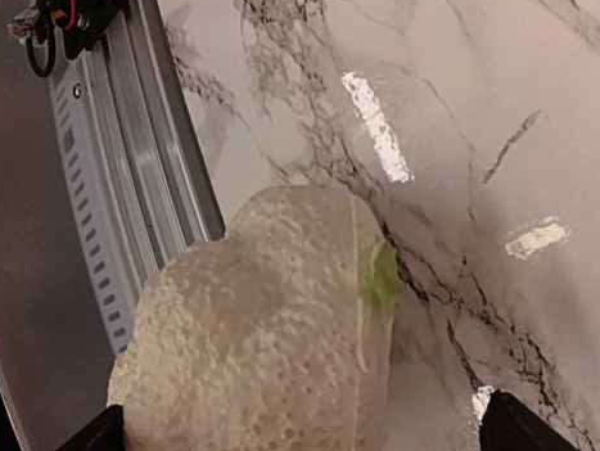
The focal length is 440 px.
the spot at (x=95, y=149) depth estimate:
25.6 centimeters
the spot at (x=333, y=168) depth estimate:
15.8 centimeters
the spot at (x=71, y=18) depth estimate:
23.8 centimeters
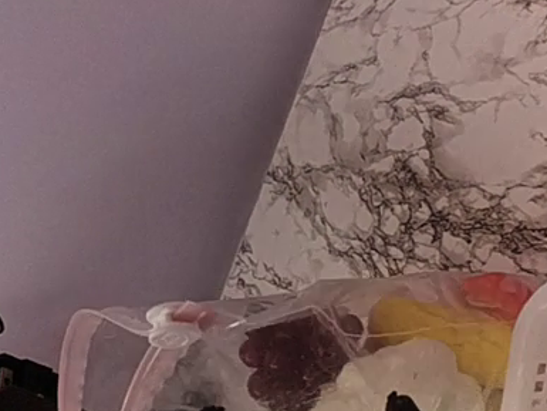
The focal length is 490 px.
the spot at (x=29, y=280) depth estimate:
70.9 centimeters
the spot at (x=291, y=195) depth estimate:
67.9 centimeters
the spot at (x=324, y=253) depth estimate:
58.9 centimeters
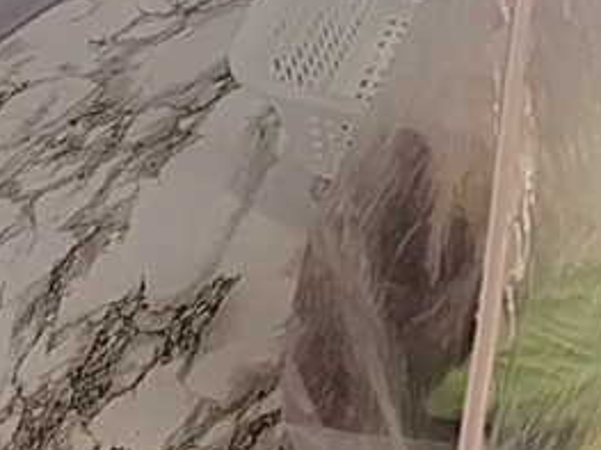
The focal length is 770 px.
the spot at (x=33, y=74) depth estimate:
57.9 centimeters
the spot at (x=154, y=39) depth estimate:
59.8 centimeters
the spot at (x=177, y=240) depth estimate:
47.2 centimeters
